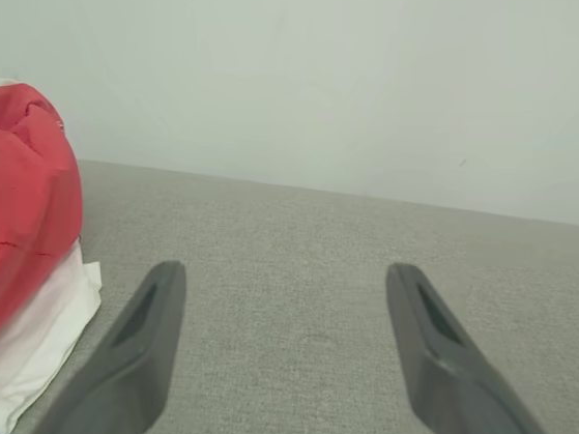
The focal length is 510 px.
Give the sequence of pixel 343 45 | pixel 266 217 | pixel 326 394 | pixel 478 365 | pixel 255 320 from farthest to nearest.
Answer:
pixel 343 45
pixel 266 217
pixel 255 320
pixel 326 394
pixel 478 365

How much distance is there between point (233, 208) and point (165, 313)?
345 millimetres

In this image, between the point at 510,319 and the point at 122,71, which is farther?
the point at 122,71

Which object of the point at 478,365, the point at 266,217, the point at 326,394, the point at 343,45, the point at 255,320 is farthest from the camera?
the point at 343,45

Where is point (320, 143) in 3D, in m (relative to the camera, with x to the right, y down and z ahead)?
(0.043, -0.098, 0.691)

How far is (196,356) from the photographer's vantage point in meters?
0.263

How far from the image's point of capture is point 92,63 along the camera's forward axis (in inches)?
25.79

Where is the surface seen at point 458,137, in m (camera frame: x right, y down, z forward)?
(0.225, -0.105, 0.685)

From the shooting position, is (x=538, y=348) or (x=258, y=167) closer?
(x=538, y=348)

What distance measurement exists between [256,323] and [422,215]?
23.6cm

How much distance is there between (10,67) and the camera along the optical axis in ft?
2.154

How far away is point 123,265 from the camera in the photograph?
0.331 metres

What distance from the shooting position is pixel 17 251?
24.1 cm

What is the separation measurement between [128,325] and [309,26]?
605 millimetres

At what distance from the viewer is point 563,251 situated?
17.20 inches

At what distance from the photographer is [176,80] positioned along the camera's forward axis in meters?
0.661

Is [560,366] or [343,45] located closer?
[560,366]

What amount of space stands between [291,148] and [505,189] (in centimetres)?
30.4

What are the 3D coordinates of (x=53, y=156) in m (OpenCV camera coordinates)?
(-0.145, -0.037, 0.305)

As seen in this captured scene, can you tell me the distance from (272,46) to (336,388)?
495mm

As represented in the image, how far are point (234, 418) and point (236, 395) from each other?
1.4 cm

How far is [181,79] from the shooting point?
0.661 meters

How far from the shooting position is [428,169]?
70.3 cm
